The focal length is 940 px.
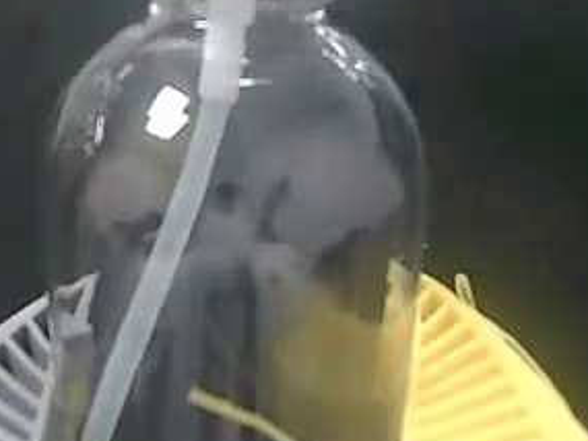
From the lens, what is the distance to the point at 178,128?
0.087 m

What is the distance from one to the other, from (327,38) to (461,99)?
10.99 inches

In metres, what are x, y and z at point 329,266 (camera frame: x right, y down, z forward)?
(0.003, 0.004, 0.090)

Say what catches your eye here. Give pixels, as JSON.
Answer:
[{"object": "clear bottle", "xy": [256, 205]}]

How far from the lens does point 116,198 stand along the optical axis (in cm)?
8.9

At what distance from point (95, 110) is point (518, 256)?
8.57 inches

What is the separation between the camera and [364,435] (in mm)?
97

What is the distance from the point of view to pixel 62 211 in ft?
0.311

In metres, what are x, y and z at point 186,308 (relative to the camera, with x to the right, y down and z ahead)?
(-0.010, 0.008, 0.089)

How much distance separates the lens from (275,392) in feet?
0.301

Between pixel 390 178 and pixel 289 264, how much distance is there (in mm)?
14

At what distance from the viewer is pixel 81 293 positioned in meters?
0.094

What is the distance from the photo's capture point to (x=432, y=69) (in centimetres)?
38.5

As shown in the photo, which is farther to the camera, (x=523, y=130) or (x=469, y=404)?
(x=523, y=130)

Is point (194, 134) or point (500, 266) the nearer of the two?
point (194, 134)

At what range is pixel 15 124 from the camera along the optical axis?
34.2 centimetres

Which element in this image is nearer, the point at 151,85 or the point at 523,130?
the point at 151,85
